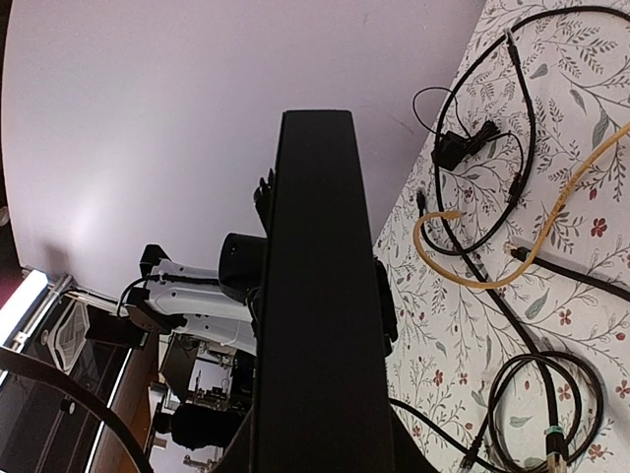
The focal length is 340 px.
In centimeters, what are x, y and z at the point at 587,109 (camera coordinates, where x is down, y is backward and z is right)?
(-11.9, -23.2, 25.8)

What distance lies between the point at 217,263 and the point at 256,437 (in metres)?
0.744

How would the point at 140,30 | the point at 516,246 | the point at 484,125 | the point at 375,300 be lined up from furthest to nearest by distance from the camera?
1. the point at 140,30
2. the point at 484,125
3. the point at 516,246
4. the point at 375,300

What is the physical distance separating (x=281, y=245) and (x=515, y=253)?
29.0 cm

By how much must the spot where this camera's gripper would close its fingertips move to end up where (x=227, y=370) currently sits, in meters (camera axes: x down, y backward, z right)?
(1.515, -3.496, -1.025)

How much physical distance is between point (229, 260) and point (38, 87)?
2.138ft

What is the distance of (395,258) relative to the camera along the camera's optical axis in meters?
0.571

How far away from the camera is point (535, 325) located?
0.252 metres

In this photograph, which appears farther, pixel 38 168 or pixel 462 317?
pixel 38 168

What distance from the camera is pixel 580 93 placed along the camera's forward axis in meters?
0.242

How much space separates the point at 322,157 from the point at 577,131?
0.974 feet

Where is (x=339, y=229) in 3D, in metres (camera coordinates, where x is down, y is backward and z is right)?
(-0.001, -0.083, 0.006)

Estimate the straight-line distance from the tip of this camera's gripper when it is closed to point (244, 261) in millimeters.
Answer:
220

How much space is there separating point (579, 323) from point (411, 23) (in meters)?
0.550

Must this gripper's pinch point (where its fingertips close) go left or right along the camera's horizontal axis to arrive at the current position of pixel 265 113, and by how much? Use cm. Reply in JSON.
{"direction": "left", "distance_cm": 9.6}

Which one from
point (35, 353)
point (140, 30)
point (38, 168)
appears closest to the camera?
point (140, 30)

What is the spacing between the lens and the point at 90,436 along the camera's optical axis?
3268 millimetres

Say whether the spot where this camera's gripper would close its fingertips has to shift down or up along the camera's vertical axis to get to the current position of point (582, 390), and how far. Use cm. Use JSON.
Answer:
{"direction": "down", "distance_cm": 6.7}

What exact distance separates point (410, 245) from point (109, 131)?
2.052 feet

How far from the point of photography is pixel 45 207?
654 millimetres

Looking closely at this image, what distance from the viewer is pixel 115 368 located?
440.9 cm

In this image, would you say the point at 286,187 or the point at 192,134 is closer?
the point at 286,187

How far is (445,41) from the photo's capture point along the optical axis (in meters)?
0.529

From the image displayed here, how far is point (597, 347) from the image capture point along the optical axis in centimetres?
18.2

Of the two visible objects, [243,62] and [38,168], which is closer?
[243,62]

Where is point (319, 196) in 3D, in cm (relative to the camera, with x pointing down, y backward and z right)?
(-1.0, -9.1, 0.1)

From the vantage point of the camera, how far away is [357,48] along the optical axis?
21.18 inches
